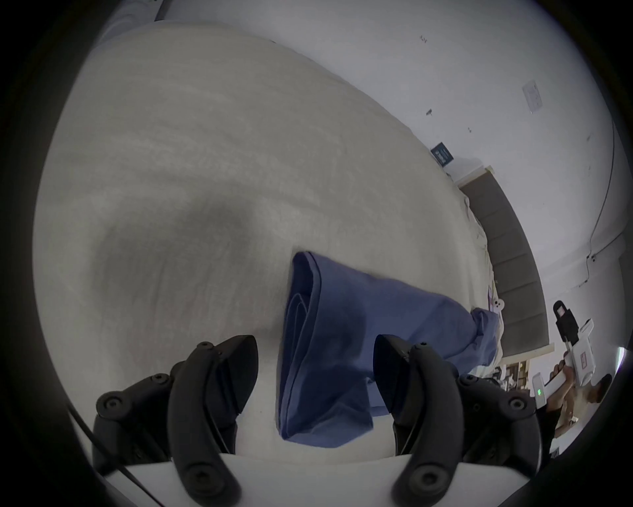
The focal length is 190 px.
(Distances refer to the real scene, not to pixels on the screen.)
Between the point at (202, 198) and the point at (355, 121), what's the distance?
Roughly 35.3 centimetres
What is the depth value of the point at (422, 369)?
Roughly 6.1 centimetres
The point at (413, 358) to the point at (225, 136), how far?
Roughly 21.8 centimetres
